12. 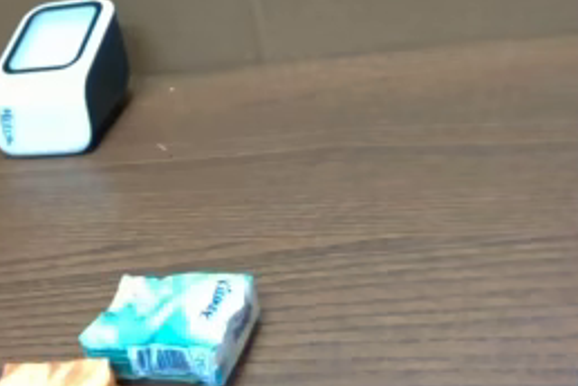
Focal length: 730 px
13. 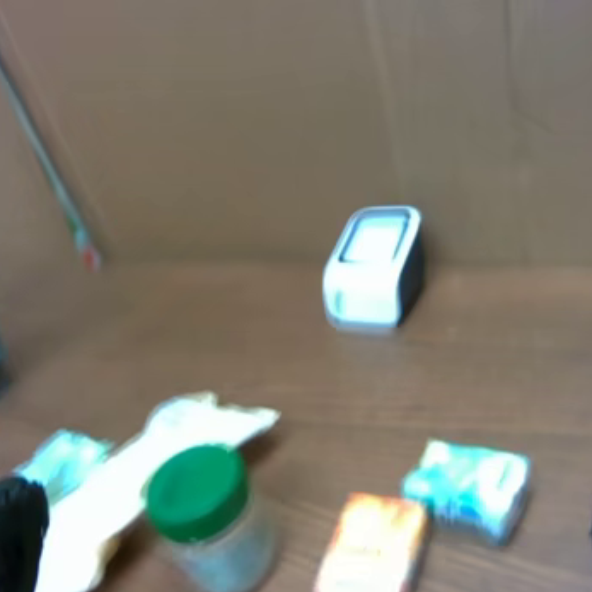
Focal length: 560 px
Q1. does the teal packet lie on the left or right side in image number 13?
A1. Right

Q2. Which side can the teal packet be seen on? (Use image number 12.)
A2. Left

